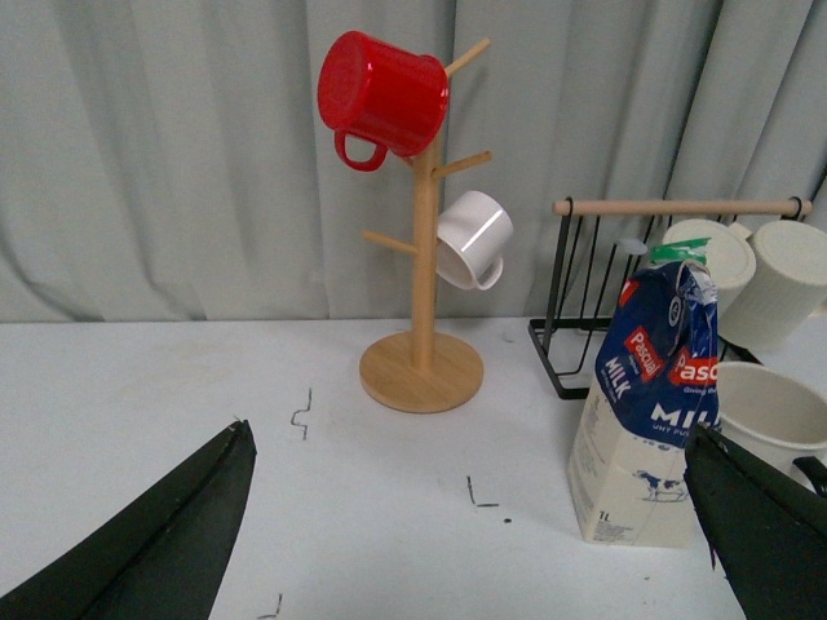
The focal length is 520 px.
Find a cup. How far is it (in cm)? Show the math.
Position in the image: (474, 226)
Edge pixels: (459, 286), (483, 194)
Size in pixels = √((483 - 459)² + (286 - 194)²) = 95 px
Real size ≈ 9.0 cm
Depth = focal length × real size / size in pixels = 520 × 9.0 / 95 = 49.3 cm
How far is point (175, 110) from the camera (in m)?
0.46
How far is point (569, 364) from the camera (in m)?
0.55
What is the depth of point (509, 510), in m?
0.39
